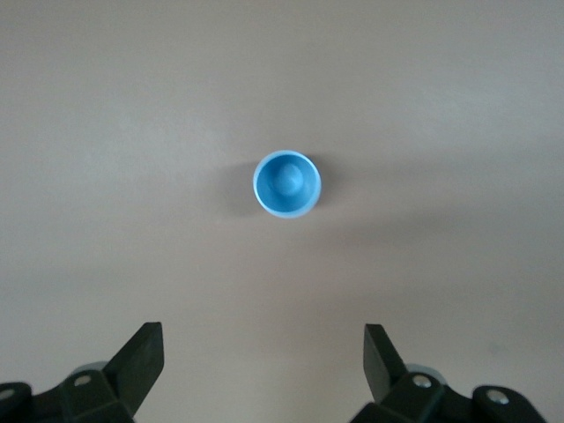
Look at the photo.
Query: Robot, how far forward along the gripper's axis is the blue cup at [286, 183] from your fingertips? In metres, please.
Result: 0.336 m or so.
Query: Say whether the arm needs to shift left or right to align with the blue cup at [286, 183].
Result: Right.
